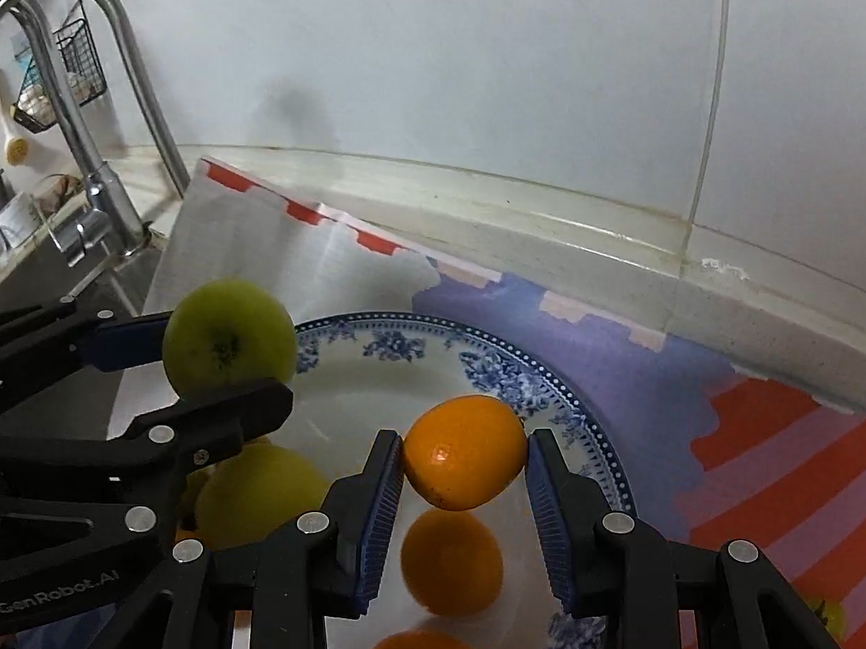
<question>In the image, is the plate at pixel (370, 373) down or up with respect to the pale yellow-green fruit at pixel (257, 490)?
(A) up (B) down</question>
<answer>(A) up</answer>
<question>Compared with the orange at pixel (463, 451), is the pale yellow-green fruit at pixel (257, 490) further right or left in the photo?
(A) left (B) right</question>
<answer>(A) left</answer>
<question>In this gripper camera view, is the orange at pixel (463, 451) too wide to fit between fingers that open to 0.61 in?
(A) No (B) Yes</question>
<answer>(B) Yes</answer>
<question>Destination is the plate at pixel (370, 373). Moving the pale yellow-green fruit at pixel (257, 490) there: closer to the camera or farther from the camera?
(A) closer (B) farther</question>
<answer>(B) farther</answer>
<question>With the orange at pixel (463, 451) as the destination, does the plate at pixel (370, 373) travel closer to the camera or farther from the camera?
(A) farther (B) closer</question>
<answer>(B) closer</answer>
